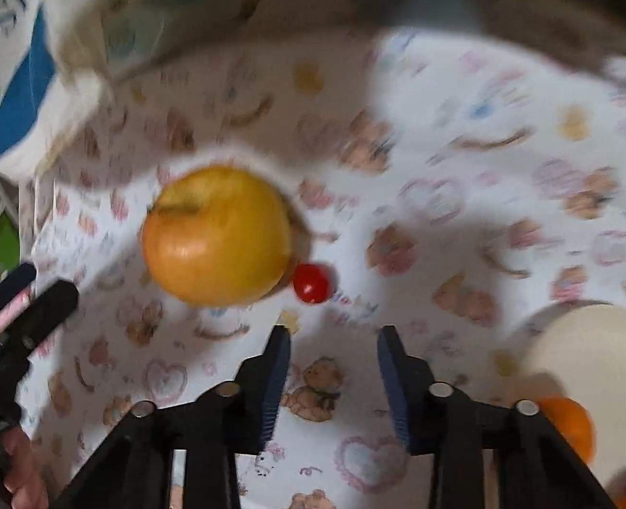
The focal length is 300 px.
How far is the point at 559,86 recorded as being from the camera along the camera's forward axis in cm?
8.0

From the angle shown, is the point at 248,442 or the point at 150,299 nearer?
the point at 248,442

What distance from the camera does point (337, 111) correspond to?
0.449 feet

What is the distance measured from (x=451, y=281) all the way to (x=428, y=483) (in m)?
0.12

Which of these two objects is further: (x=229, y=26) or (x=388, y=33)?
(x=229, y=26)

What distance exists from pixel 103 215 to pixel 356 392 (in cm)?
31.0

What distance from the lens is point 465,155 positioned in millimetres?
127

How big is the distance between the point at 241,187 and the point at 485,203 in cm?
13.4

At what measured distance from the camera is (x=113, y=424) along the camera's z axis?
0.14 meters

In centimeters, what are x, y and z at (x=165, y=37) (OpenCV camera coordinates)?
(-9.6, -13.6, 13.1)

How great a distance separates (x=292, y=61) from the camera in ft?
0.41

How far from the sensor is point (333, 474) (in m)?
0.12

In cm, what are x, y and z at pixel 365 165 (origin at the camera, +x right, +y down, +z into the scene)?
(2.8, -4.9, 15.5)

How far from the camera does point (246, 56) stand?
128mm

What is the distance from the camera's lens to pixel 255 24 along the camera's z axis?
0.609ft

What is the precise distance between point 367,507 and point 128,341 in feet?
0.61

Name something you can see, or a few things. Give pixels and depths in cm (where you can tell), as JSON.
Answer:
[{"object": "cream plate", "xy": [622, 347]}, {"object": "apple", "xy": [217, 234], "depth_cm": 13.8}, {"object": "small red cherry tomato", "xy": [311, 282], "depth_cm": 17.6}]
